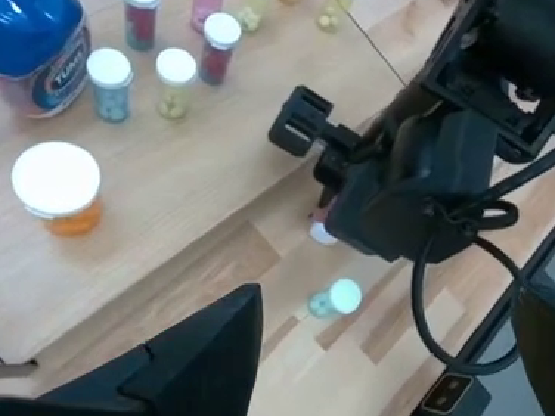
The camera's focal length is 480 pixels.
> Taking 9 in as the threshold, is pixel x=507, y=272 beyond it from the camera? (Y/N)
Y
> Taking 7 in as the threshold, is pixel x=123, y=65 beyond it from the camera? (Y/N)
Y
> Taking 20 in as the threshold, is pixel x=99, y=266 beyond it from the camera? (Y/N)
N
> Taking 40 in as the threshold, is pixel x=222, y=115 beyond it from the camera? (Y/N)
N
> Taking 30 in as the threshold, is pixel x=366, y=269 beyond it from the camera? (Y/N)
N
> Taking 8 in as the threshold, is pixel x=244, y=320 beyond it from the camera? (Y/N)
N
